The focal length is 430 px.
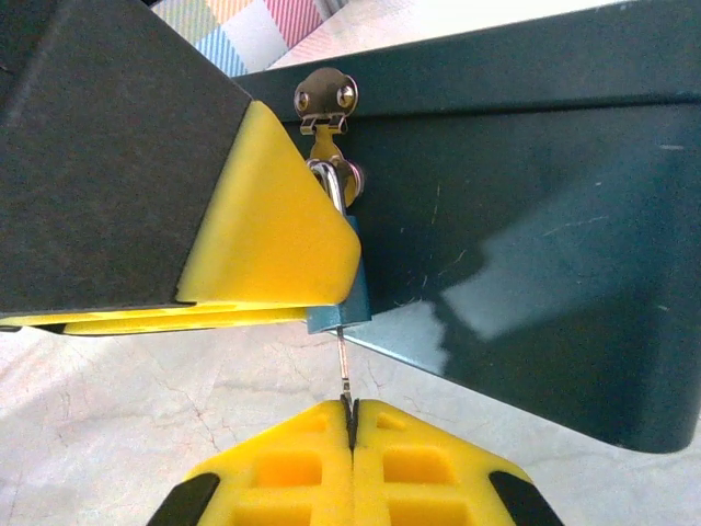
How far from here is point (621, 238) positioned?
7.3 centimetres

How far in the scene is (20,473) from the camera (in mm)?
279

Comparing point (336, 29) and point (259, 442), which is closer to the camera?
point (259, 442)

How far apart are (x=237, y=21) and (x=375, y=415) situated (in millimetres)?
733

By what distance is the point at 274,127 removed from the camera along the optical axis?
72 millimetres

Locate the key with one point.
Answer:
(344, 367)

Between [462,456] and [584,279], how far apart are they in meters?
0.038

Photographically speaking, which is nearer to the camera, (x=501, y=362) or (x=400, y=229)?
(x=501, y=362)

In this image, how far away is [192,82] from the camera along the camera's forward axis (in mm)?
65

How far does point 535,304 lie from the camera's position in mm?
84

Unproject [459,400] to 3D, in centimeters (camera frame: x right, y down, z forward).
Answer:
(4.9, 5.8, 18.4)

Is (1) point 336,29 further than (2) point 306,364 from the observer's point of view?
Yes

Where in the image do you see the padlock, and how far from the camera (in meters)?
(342, 315), 0.094 meters

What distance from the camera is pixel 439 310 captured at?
0.330ft

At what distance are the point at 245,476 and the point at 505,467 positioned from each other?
0.039 meters

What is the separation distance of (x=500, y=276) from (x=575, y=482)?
0.341 ft

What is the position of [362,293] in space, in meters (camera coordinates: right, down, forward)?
(0.004, 0.006, 0.097)

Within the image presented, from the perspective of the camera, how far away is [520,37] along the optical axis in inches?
3.48

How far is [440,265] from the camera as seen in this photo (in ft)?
0.327
